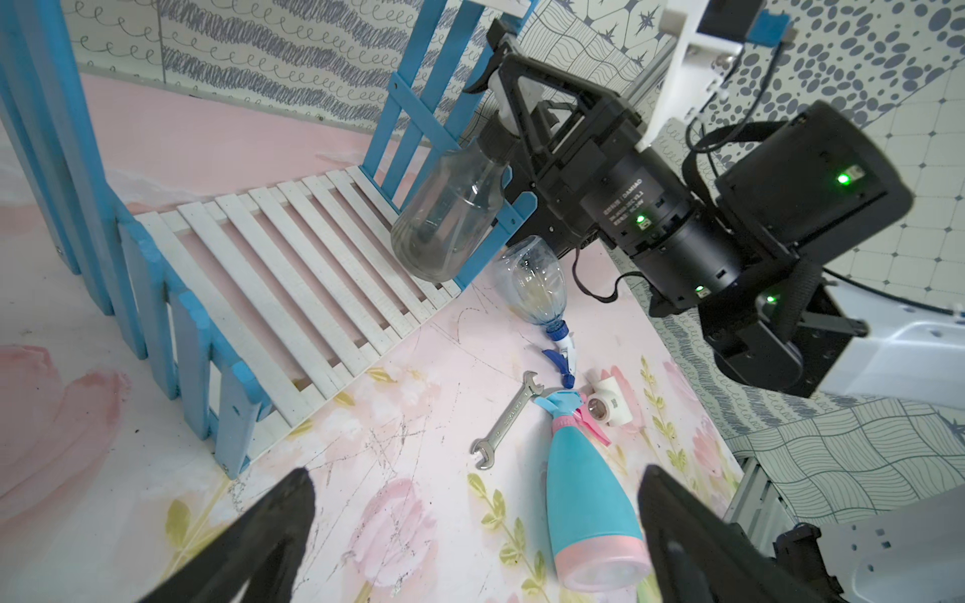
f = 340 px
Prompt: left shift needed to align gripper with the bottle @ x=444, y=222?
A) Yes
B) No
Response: A

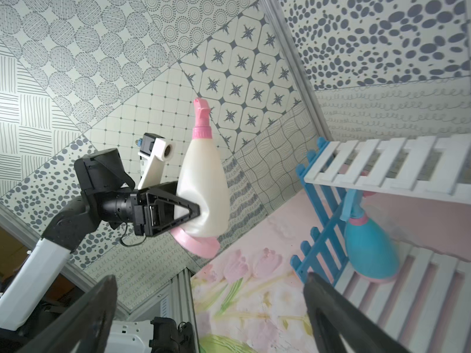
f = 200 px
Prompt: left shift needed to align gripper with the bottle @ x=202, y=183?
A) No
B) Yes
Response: B

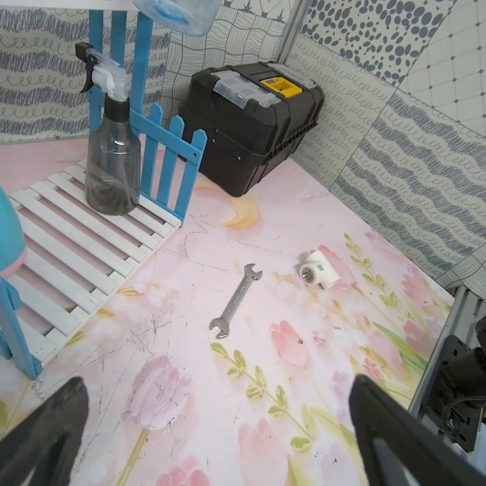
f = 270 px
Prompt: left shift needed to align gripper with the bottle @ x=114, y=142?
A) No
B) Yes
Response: B

